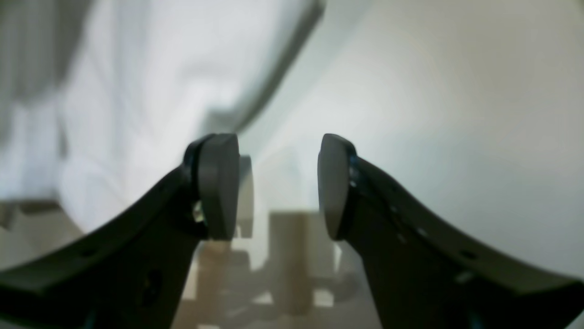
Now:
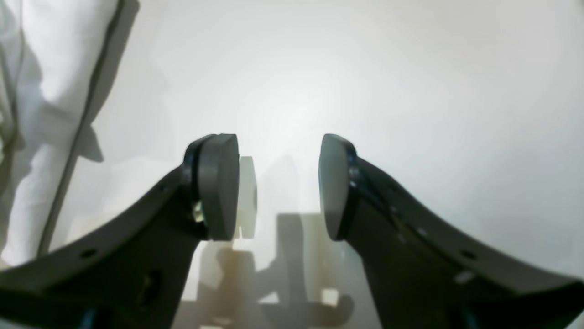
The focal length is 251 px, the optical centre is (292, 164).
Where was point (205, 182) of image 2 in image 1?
on the gripper
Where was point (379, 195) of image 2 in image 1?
on the gripper
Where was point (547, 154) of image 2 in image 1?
out of view
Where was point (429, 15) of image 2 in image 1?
out of view
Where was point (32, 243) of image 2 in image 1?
hidden
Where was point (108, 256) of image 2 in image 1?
on the gripper
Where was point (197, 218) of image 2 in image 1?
on the gripper
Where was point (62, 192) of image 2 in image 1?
hidden
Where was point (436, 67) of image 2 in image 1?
out of view
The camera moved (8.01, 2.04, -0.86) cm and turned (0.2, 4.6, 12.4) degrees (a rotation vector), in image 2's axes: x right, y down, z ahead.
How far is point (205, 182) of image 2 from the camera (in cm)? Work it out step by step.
Match in image 1: it moves with the camera, so can't triangulate
Depth by eye ≈ 7.8 cm
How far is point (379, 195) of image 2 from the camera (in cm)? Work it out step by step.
Match in image 1: it moves with the camera, so can't triangulate
Depth by eye ≈ 7.2 cm
